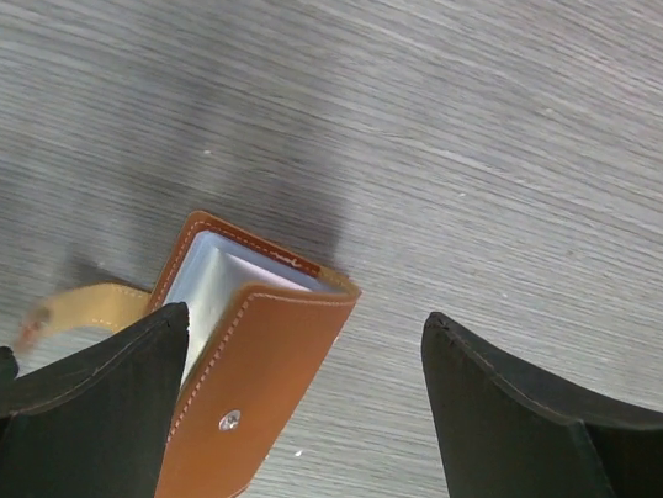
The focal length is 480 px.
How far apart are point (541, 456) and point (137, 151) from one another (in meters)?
0.16

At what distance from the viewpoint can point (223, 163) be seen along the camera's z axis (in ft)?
0.61

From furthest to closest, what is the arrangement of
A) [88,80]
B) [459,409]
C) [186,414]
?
[88,80] > [186,414] > [459,409]

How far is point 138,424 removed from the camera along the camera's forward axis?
10.6 cm

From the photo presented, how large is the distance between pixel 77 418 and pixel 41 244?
129 mm

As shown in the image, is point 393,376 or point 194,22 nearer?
point 194,22

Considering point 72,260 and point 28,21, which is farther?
point 72,260

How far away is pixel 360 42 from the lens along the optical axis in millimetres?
183

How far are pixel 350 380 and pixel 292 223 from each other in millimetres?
79

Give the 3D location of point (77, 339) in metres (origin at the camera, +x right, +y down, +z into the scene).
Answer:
(-0.106, 0.038, 0.195)

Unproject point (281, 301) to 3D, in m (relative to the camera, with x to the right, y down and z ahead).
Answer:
(-0.015, 0.016, 0.146)

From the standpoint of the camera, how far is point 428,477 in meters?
0.25

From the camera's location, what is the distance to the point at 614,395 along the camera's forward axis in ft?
0.82

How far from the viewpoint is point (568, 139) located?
0.681 ft

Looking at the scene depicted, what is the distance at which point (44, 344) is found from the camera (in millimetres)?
192

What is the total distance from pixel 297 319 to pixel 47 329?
0.11 meters

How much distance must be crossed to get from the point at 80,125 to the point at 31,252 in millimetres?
53

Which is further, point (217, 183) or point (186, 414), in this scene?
point (217, 183)

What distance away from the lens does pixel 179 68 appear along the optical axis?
0.570 ft

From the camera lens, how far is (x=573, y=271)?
0.23m

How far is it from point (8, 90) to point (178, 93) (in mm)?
59

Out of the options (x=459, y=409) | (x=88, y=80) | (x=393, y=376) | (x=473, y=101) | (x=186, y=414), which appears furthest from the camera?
(x=393, y=376)

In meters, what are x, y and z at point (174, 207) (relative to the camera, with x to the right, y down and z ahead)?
(-0.062, -0.016, 0.187)
